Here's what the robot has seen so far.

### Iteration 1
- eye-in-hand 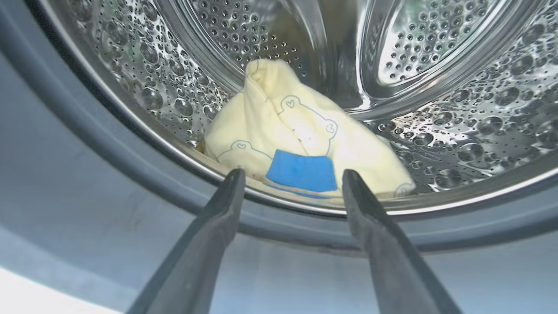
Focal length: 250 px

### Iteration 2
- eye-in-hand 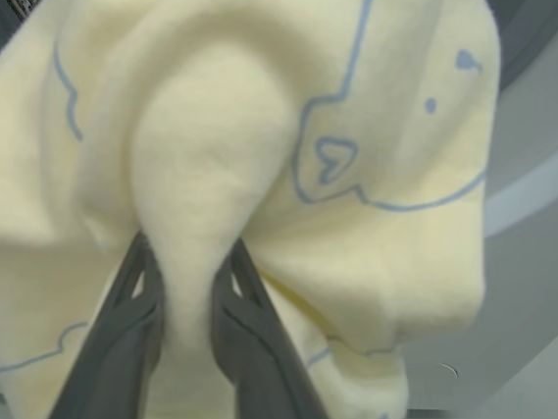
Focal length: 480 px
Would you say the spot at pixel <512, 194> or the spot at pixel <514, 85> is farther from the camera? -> the spot at pixel <512, 194>
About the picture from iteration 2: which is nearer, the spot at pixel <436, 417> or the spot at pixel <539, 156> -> the spot at pixel <539, 156>
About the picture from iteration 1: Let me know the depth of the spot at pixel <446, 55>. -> 33.3 centimetres
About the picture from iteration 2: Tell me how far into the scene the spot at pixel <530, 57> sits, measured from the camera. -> 26.7 centimetres
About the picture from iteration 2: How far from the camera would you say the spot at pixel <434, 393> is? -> 55.1 centimetres
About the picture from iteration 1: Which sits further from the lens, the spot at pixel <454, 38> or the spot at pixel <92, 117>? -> the spot at pixel <454, 38>
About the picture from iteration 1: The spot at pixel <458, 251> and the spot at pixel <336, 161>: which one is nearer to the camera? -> the spot at pixel <458, 251>
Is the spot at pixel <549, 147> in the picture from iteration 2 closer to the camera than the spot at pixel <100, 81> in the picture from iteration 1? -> no
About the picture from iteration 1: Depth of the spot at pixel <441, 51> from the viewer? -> 33.3 centimetres
